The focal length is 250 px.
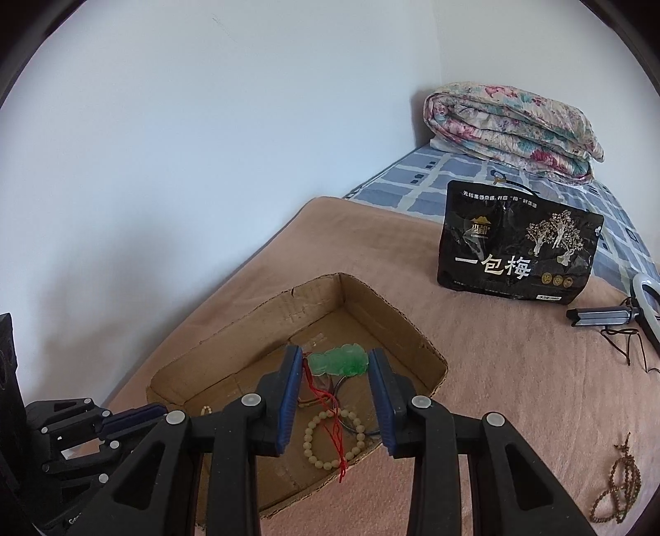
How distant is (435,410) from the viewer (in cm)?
7.3

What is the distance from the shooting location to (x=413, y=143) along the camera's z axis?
2.811ft

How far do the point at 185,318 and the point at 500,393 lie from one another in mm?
456

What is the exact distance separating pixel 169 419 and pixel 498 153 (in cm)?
107.1

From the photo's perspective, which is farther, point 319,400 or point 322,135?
point 322,135

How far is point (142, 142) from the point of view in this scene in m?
0.218

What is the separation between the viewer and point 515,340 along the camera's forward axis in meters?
0.250

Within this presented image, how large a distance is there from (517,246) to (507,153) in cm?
74.2

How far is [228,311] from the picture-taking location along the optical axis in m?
0.351

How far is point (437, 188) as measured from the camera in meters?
0.584

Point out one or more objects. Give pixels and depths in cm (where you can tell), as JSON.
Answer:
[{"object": "folded floral quilt", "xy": [511, 128], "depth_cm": 60.6}, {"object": "green jade pendant", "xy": [338, 359], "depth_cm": 12.2}, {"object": "cream bead bracelet", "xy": [330, 437]}, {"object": "dark brown bead string", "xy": [618, 487]}, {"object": "black snack bag", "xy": [515, 255], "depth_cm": 26.1}, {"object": "open cardboard box", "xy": [230, 330], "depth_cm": 24.8}]

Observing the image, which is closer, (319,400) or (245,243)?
(319,400)

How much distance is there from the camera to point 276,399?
0.266ft

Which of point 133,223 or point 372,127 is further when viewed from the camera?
point 372,127

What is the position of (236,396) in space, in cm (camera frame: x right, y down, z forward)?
(-10.5, 12.1, 24.7)

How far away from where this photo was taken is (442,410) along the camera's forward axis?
0.073 metres

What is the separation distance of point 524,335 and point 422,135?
98.1cm

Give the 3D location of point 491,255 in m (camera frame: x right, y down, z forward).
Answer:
(0.199, -0.038, 0.272)
